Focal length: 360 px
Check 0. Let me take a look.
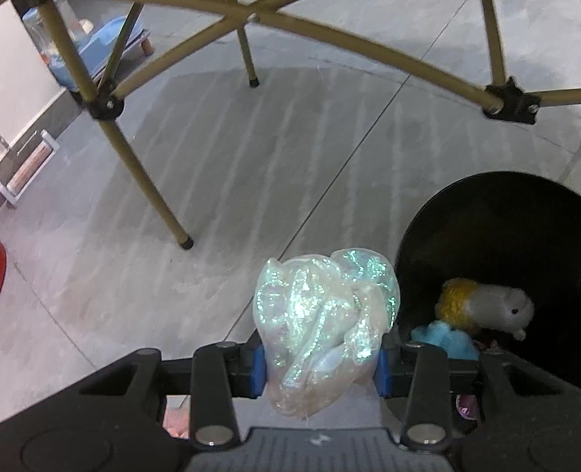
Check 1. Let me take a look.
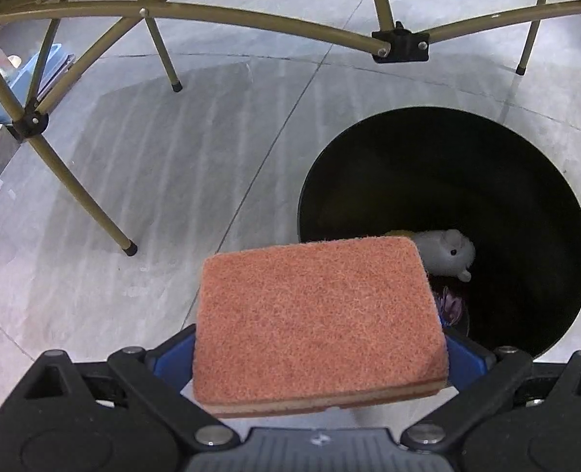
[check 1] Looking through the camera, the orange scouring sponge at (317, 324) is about five inches away.
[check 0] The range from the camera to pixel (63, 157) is thirty-two inches.
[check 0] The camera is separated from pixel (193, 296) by twenty-two inches.
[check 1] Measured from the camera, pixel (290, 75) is thirty inches away.
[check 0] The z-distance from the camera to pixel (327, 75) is thirty-one inches.
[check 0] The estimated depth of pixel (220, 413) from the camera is three inches.
